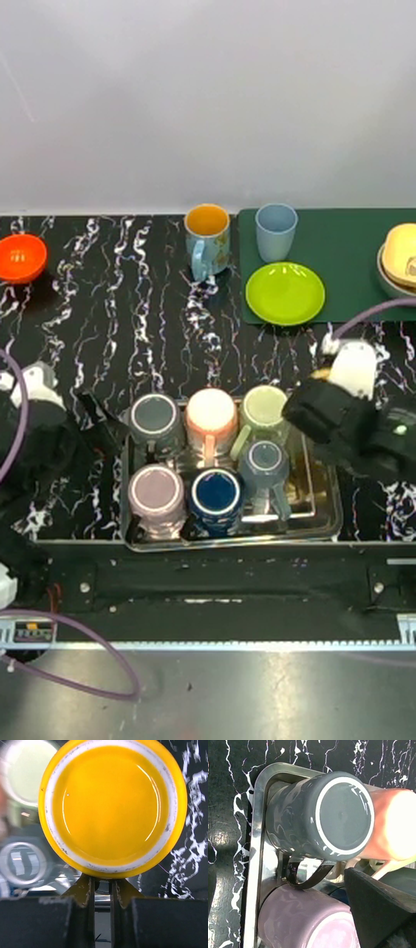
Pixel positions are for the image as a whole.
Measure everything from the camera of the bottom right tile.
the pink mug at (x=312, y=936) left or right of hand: Right.
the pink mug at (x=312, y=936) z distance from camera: 19.1 cm.
